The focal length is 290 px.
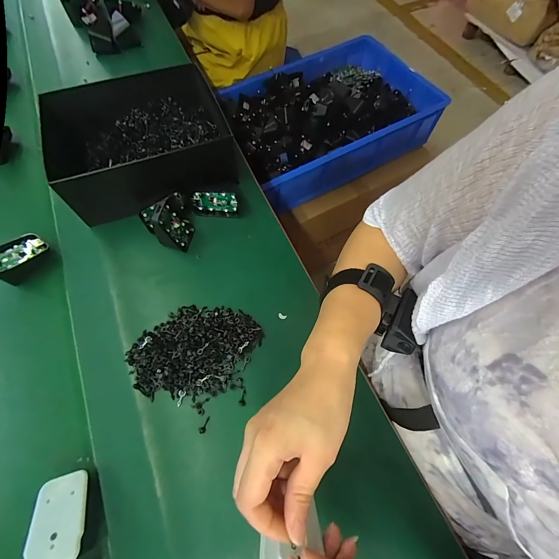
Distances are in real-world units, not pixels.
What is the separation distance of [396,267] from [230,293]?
20.5 centimetres

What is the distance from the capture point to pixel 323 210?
823 millimetres

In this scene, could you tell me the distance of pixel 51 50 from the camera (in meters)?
0.559

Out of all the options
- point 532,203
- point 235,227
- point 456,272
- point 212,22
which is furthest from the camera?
point 212,22

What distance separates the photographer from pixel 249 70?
32.41 inches

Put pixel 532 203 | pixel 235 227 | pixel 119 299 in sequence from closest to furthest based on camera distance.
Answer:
1. pixel 532 203
2. pixel 119 299
3. pixel 235 227

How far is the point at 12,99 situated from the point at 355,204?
32.99 inches

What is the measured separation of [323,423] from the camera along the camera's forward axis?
0.200 metres

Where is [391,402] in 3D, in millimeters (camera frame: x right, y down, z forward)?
(126, 138, 326)

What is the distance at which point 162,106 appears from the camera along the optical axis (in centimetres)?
46.7

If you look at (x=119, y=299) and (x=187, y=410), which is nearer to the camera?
(x=187, y=410)

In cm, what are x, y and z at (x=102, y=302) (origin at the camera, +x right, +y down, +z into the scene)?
(-24.2, 3.1, 39.7)

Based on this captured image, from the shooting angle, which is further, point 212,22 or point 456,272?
point 212,22

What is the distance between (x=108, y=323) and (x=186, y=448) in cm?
19.6

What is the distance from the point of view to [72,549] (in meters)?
0.238

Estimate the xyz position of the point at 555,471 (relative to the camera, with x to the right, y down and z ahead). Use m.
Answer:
(0.149, 0.103, 0.156)

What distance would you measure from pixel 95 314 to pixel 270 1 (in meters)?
1.140

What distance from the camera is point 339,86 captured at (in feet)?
2.707

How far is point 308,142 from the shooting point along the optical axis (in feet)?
2.509

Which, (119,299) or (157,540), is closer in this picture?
(157,540)

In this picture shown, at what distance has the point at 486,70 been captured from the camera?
60.29 inches

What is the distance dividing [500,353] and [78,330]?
430 millimetres

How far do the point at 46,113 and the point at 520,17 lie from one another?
201.0 centimetres
